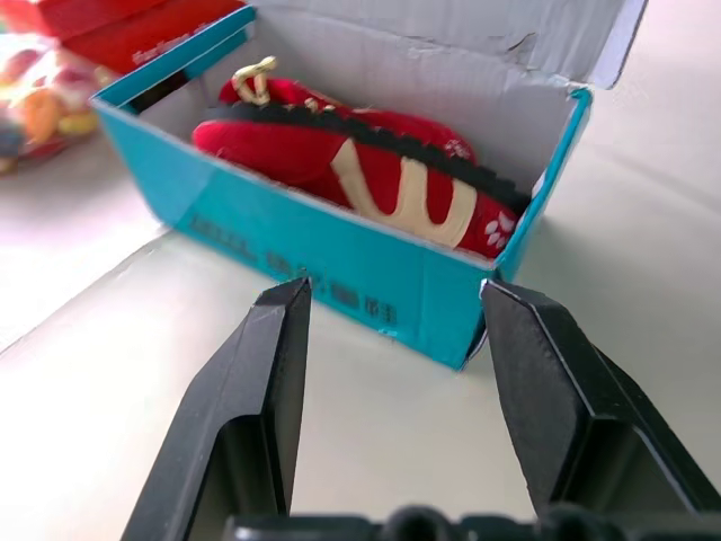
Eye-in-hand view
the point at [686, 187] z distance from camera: 0.258 m.
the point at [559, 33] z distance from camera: 0.201 m.
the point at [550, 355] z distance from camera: 0.070 m.
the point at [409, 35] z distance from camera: 0.238 m.
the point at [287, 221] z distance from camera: 0.186 m.
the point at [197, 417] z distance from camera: 0.062 m.
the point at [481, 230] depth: 0.195 m.
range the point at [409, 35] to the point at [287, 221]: 0.131 m.
